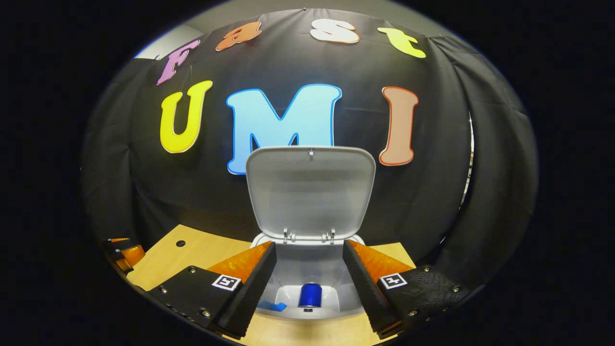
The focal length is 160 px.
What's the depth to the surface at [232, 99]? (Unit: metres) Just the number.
0.370
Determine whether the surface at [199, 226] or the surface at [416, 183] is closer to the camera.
surface at [416, 183]
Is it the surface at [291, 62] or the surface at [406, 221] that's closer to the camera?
surface at [291, 62]
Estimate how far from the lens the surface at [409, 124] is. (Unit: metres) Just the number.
0.391
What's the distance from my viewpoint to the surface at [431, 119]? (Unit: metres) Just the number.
0.378
